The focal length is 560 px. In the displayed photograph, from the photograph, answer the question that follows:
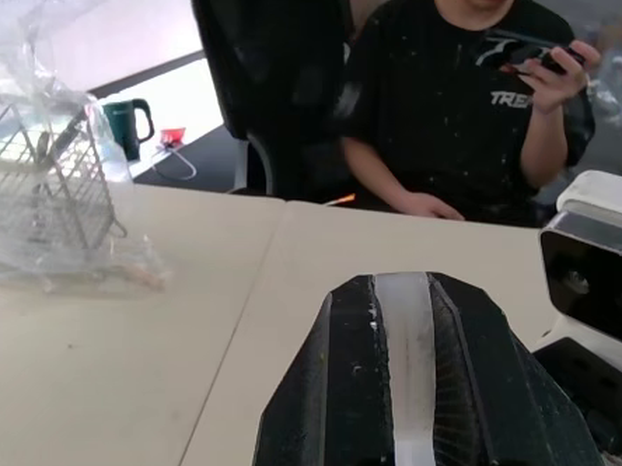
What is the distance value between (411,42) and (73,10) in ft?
2.531

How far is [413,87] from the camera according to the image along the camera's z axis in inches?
41.18

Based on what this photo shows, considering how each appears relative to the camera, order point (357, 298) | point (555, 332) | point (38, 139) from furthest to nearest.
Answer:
point (38, 139)
point (555, 332)
point (357, 298)

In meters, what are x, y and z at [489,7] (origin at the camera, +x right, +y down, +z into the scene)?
(0.318, -0.402, 0.977)

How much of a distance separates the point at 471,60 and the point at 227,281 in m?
0.709

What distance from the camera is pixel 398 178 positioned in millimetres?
1099

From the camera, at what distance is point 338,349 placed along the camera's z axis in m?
0.071

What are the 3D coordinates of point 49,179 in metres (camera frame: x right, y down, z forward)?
(-0.193, -0.039, 0.421)

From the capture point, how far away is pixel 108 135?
46.5cm

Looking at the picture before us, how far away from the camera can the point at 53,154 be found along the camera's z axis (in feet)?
1.356

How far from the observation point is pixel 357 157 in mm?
1114

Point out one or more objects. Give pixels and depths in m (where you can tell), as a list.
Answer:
- person (472, 67)
- white plunger (408, 389): 0.085 m

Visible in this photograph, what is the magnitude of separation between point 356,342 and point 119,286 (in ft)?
1.535

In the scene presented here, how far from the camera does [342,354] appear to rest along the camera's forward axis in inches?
2.74

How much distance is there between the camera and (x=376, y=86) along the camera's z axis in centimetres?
108.0

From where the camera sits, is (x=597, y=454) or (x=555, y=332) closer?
(x=597, y=454)

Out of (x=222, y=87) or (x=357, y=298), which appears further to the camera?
(x=222, y=87)
